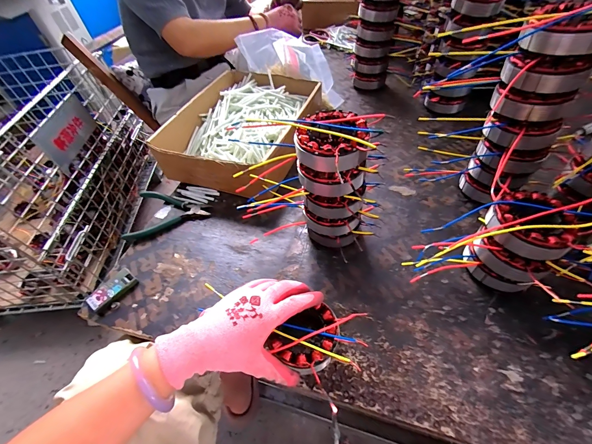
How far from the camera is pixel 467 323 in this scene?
369 mm

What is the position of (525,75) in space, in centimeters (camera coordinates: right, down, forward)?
(27.3, -17.5, 34.3)

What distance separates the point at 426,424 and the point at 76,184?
3.482ft

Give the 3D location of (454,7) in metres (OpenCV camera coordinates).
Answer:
(0.300, -0.405, 0.543)

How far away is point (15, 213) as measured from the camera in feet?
3.942

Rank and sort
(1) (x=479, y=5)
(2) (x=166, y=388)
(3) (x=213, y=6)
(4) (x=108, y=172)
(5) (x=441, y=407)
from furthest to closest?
(4) (x=108, y=172), (3) (x=213, y=6), (1) (x=479, y=5), (5) (x=441, y=407), (2) (x=166, y=388)

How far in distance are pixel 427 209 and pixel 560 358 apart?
0.839 feet

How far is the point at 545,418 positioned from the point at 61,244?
1132 mm

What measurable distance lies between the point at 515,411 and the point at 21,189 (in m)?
1.763

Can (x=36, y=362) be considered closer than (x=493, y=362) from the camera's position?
No

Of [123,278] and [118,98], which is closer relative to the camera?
[123,278]

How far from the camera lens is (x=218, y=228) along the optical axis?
49.9cm

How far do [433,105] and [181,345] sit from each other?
0.700 metres

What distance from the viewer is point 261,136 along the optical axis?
0.550 metres

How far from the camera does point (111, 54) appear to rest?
135.4 cm

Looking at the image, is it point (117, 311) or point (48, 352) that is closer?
point (117, 311)

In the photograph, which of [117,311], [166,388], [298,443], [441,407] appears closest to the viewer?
[166,388]

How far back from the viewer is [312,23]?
1064mm

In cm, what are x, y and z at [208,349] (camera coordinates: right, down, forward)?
(-8.6, 12.5, 28.2)

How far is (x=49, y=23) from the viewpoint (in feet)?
4.313

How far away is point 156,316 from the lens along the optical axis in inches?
15.95

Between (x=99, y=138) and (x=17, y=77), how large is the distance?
0.459 meters

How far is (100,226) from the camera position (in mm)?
1002
